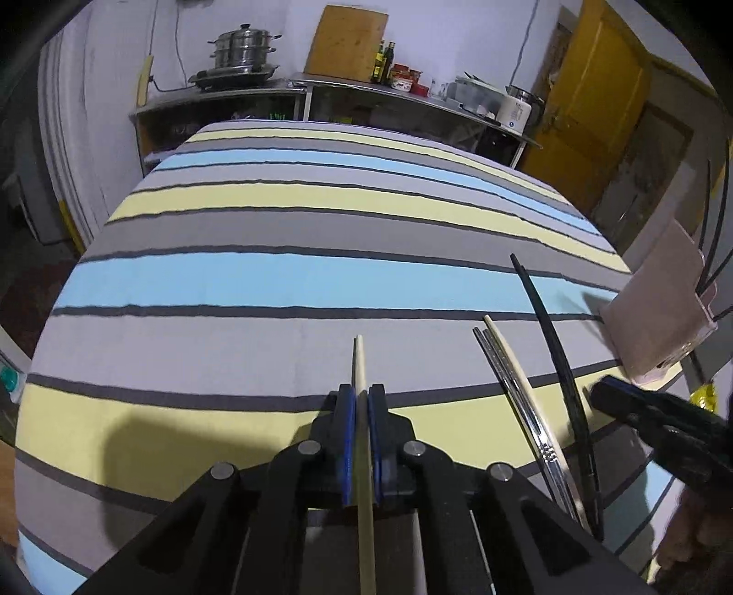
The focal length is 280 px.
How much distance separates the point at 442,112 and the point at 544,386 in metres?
1.526

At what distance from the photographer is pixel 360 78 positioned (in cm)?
99.8

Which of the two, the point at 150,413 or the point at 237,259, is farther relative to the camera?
the point at 237,259

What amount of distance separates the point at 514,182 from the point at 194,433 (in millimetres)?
561

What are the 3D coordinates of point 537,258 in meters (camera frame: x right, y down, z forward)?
(0.180, -0.062, 0.247)

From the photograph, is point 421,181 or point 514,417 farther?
point 421,181

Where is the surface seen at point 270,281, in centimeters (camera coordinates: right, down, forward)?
(-5.5, -2.2, 16.0)

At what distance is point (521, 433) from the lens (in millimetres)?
130

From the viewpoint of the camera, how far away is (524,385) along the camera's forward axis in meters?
0.147

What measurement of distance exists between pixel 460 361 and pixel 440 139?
1.541 metres

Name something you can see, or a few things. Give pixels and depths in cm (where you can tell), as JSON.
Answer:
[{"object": "basket", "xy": [660, 315]}, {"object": "striped tablecloth", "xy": [284, 278], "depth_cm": 16.3}, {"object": "pale wooden chopstick", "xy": [358, 362], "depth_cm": 13.8}]

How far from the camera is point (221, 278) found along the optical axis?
15.3cm

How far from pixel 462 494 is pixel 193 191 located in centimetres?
28.6

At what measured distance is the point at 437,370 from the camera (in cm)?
14.5

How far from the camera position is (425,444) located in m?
0.080

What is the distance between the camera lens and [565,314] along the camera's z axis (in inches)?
7.94

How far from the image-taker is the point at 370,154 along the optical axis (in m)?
0.324
